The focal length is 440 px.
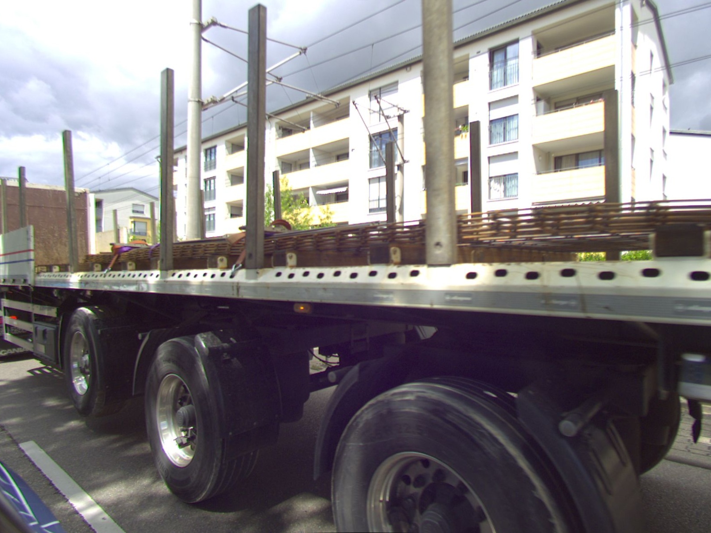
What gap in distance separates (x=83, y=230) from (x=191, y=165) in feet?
32.0

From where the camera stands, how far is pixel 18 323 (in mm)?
7193

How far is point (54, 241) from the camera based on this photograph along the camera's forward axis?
10192 millimetres

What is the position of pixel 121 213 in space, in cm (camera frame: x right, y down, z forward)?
(-499, -109, 957)

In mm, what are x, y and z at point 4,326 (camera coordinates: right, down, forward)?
(-5670, 943, 7304)

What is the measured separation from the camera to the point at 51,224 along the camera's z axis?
10.1 metres

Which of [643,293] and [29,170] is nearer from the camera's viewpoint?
[643,293]

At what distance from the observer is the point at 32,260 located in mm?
5037

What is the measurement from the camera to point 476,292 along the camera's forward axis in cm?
155

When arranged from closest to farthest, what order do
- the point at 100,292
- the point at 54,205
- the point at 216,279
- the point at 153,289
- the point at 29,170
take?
the point at 216,279
the point at 153,289
the point at 100,292
the point at 29,170
the point at 54,205

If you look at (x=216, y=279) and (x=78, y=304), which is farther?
(x=78, y=304)

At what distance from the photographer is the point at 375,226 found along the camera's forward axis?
5.56 feet

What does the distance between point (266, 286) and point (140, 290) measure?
1.20 metres

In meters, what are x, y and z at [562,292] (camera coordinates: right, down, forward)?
(0.58, 0.07, 1.24)

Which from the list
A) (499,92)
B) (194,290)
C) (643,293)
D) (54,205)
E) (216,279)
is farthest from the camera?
(54,205)

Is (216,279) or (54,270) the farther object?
(54,270)

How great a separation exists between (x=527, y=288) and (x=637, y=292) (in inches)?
10.8

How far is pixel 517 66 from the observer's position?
1.20 meters

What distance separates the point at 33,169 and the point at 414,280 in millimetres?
5602

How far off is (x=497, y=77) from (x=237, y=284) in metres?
1.71

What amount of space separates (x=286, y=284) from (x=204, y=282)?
0.43 meters

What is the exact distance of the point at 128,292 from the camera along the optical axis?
319 cm

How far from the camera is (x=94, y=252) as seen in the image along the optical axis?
1079cm
